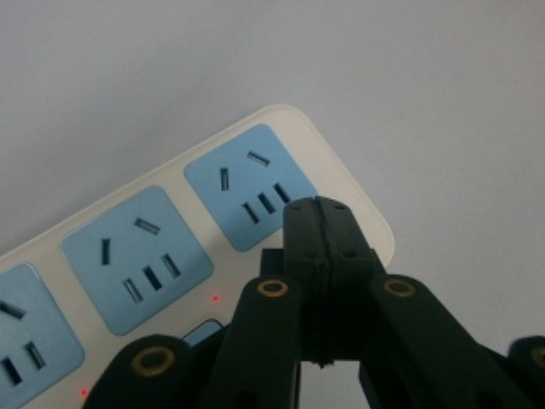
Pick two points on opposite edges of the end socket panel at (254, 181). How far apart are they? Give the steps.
Actual size ≈ 3.4 cm
Opposite edges: (209, 213), (290, 157)
Size in the image = √((290 - 209)² + (213 - 157)²) = 98 px
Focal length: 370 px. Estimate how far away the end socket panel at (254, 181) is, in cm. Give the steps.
Distance from the camera = focal length × actual size / size in the image = 370 × 3.4 / 98 = 12.8 cm
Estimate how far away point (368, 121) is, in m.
0.174
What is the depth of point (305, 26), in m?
0.182
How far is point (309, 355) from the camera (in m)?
0.081
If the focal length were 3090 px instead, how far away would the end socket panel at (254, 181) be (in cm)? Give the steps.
Distance from the camera = focal length × actual size / size in the image = 3090 × 3.4 / 98 = 107.2 cm
